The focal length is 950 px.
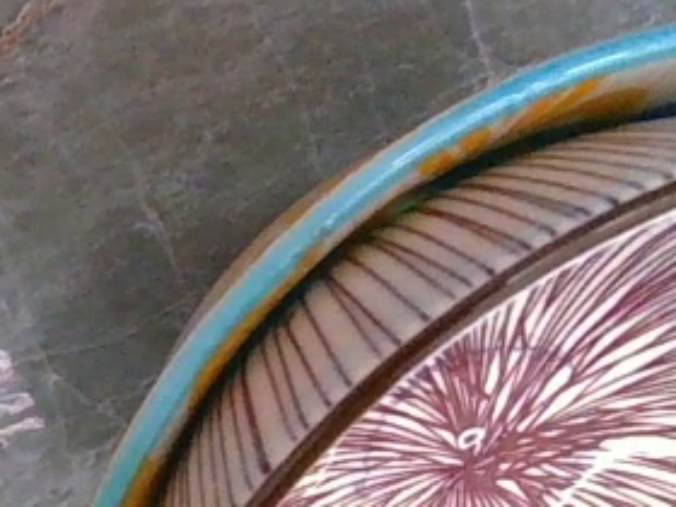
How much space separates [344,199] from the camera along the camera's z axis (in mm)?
93

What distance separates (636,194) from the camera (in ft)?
0.26

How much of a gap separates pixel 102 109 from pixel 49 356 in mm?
35

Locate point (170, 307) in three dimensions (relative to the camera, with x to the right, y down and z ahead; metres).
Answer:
(-0.024, 0.008, 0.132)

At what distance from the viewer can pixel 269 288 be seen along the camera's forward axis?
0.09 metres

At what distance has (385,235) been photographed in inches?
3.76

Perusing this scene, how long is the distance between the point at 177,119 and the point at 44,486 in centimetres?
5.8

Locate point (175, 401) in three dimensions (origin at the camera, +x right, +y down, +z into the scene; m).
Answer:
(-0.016, 0.015, 0.094)

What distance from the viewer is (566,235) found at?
79 millimetres

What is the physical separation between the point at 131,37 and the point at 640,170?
2.52 inches

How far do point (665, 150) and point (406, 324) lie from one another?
26 millimetres

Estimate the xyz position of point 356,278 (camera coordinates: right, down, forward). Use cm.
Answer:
(0.1, 0.2, 9.1)

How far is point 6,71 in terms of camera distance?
113 mm

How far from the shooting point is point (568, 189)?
3.36 inches

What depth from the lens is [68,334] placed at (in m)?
0.13

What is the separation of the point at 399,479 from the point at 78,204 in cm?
5.8

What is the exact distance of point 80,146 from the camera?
0.392 feet

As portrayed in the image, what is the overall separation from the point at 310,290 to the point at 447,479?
0.05m
